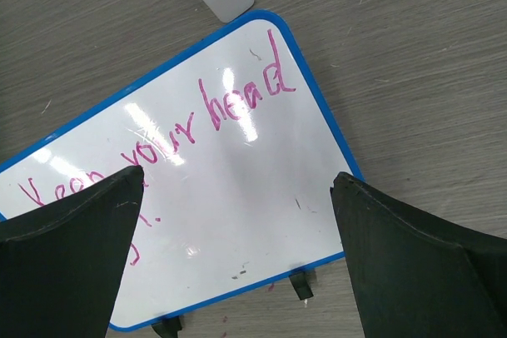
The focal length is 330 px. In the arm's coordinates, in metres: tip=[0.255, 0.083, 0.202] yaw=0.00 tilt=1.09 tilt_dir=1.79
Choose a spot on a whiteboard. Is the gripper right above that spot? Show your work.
Whiteboard: at (230, 129)
Going straight down, the gripper lands at: (291, 184)
Offset right in the image ≈ -0.036 m
Offset up in the image ≈ 0.038 m
Image right, in the arm's axes = (cos(yaw), sin(yaw)) = (cos(0.00), sin(0.00)) = (1.000, 0.000)
Image up, in the arm's axes = (-sin(yaw), cos(yaw)) = (0.000, 1.000)
Move = offset right × image right + offset up × image up = -0.036 × (1.000, 0.000) + 0.038 × (0.000, 1.000) = (-0.036, 0.038) m
Target = tip + move = (0.255, 0.083) + (-0.036, 0.038) = (0.219, 0.121) m
Distance to move = √((-0.036)² + 0.038²) = 0.052 m
Lined up (within 0.02 m)? 0.052 ≥ 0.02, so no
